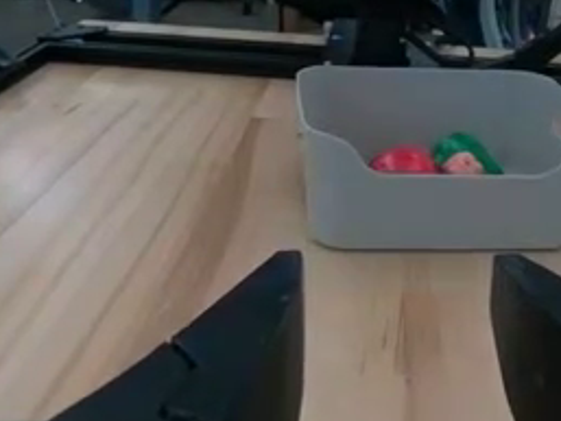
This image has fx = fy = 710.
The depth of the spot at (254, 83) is 73.3 centimetres.
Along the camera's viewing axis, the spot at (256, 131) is 61.6 centimetres out.
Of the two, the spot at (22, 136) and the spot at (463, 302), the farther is the spot at (22, 136).
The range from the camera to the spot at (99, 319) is 38.8 centimetres.
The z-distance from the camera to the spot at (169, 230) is 46.7 centimetres.
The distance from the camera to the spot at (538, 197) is 43.6 centimetres.
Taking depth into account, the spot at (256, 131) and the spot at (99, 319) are 27.1 centimetres apart.
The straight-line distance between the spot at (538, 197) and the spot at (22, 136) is 41.1 centimetres.
